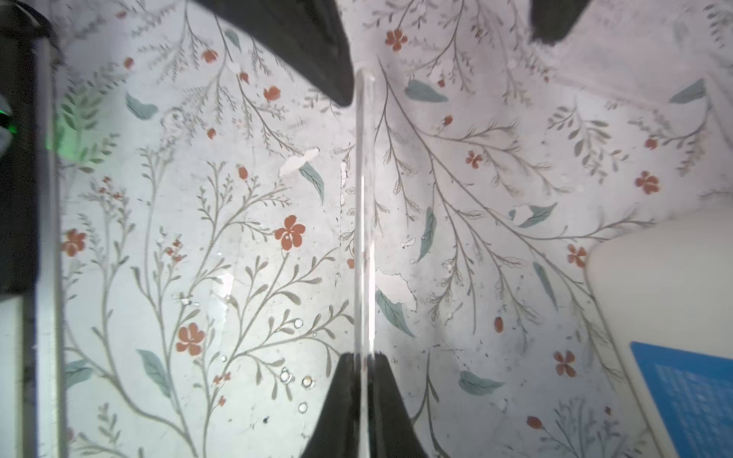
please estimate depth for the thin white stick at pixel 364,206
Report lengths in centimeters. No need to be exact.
About 17 cm
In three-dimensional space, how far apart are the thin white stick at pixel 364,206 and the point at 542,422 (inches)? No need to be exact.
About 6 in
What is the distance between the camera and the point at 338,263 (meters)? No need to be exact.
About 0.16 m
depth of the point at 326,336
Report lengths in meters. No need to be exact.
About 0.15 m
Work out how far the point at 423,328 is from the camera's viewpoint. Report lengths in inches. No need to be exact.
About 6 in
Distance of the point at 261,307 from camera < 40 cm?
Yes
